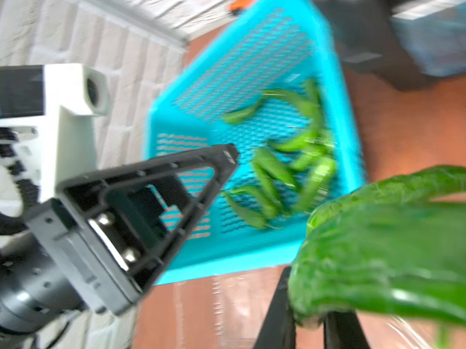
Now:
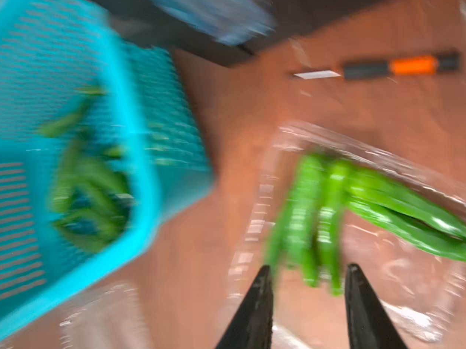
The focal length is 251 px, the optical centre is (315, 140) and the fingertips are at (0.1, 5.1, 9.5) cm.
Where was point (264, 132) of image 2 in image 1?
[432, 160]
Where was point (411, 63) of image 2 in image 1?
out of view
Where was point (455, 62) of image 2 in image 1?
out of view
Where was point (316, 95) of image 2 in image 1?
out of view
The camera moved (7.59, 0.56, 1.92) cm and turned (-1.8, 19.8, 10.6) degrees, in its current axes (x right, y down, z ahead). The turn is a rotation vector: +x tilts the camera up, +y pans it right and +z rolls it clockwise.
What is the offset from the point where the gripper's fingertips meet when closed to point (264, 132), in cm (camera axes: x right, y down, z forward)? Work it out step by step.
Same point in image 1: (432, 160)
Lens distortion: small
Without the rotation = (432, 160) rotated by (1.8, -19.8, -10.6) degrees = (339, 138)
Parallax in x = 339 - 264 = 75 px
Pixels from centre = 339 - 315 = 24 px
Depth = (focal length · move right - pixels from centre · move ahead) / parallax = (251 · 7.59 - 24 · 1.92) / 75 = (1905.09 - 46.08) / 75 = 1859.01 / 75 = 24.8 cm
Right of the camera = (x - centre x) · depth / focal length = (264 - 315) · 24.8 / 251 = -5.0 cm
Down from the camera = (y - centre y) · depth / focal length = (132 - 140) · 24.8 / 251 = -0.8 cm
From the fingertips = (right, down, depth) - fingertips = (-5.0, -0.8, 24.8) - (0.1, 5.1, 9.5) = (-5.1, -5.9, 15.3) cm
If I closed now, would that point be between the fingertips? no
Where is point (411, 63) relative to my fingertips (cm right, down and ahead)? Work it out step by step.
Same point in image 1: out of view, so can't triangulate
Depth by eye ≈ 20.5 cm
Right of the camera ≈ 7.8 cm
Down from the camera ≈ -5.9 cm
From the fingertips = (right, down, depth) - fingertips = (7.8, -5.9, 20.5) - (0.1, 5.1, 9.5) = (7.7, -11.0, 11.0) cm
If I closed now, would that point be between the fingertips? no
